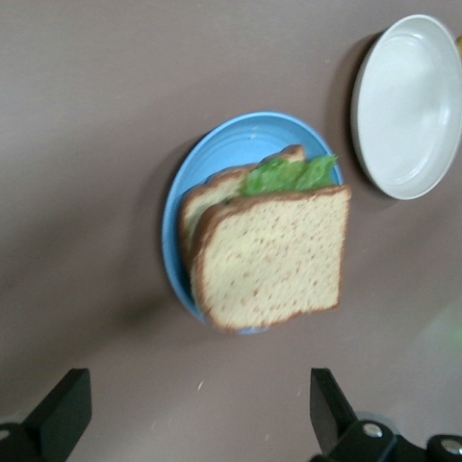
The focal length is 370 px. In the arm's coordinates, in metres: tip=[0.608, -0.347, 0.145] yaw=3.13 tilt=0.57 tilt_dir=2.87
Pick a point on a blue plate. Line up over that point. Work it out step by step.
Blue plate: pixel (244, 140)
Going straight down, the gripper lands at: (105, 276)
Error right in the image: about 0.132 m
Error up in the image: about 0.105 m
Image right, in the arm's axes = (cos(yaw), sin(yaw)) = (cos(3.13), sin(3.13)) = (-1.000, 0.012)
Image up, in the arm's axes = (-sin(yaw), cos(yaw)) = (-0.012, -1.000)
Move = error right * image right + error up * image up = 0.132 * (-1.000, 0.012) + 0.105 * (-0.012, -1.000) = (-0.133, -0.103) m
New position = tip + move = (0.608, -0.347) + (-0.133, -0.103) = (0.475, -0.450) m
Length of the move = sqrt((-0.133)^2 + (-0.103)^2) = 0.168 m
Lined up to begin with (within 0.02 m)? 0.168 >= 0.02, so no
